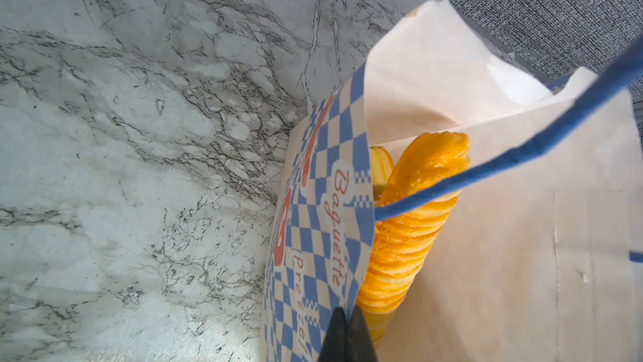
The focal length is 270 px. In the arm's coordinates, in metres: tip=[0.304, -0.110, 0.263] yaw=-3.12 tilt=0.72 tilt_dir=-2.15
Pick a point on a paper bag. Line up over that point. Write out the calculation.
Paper bag: pixel (525, 319)
Where the gripper would land: (299, 288)
Error right in the image ≈ 0.162 m
Error up in the image ≈ -0.040 m
Image right, in the arm's axes = (cos(yaw), sin(yaw)) = (cos(-3.12), sin(-3.12)) = (-1.000, -0.022)
Image up, in the arm's axes = (-sin(yaw), cos(yaw)) = (0.022, -1.000)
Move = error right × image right + error up × image up = 0.162 × (-1.000, -0.022) + (-0.040) × (0.022, -1.000) = (-0.163, 0.036) m
Goal = tip + move = (0.304, -0.110) + (-0.163, 0.036) = (0.141, -0.074) m
Distance to move = √((-0.163)² + 0.036²) = 0.167 m
Lined up already (within 0.02 m)? 0.167 ≥ 0.02, so no
